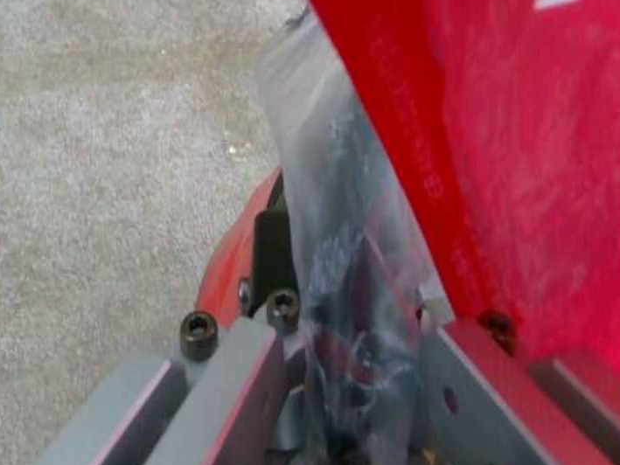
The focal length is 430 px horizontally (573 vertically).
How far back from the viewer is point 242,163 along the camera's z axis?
493 mm

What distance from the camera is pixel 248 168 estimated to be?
49.4cm

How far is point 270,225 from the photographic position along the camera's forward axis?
0.395 ft

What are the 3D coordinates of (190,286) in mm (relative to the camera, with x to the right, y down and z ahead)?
(-117, 39, 406)

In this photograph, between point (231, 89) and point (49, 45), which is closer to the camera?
point (49, 45)

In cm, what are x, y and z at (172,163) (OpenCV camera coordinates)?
(-15.1, -5.6, 45.3)

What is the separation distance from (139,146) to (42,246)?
0.416 ft

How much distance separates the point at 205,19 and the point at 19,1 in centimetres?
22.3

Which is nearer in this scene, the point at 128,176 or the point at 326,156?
the point at 326,156

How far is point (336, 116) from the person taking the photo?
0.11 meters

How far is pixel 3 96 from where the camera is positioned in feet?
1.33

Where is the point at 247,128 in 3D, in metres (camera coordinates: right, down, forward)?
(-0.078, -0.096, 0.519)

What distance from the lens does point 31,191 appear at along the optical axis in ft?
1.24

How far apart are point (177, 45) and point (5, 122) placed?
0.21 metres

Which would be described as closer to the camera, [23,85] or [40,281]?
[40,281]

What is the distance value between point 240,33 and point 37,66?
26.2 cm

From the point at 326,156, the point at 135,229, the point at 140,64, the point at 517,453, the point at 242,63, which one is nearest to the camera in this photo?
the point at 517,453

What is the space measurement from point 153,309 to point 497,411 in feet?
1.17

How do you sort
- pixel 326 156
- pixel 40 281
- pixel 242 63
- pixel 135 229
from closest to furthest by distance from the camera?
1. pixel 326 156
2. pixel 40 281
3. pixel 135 229
4. pixel 242 63

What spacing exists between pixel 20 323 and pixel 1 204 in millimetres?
92

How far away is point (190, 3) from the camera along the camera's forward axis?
1.860ft

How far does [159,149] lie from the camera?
1.488 ft

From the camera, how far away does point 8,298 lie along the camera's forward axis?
33.4 cm
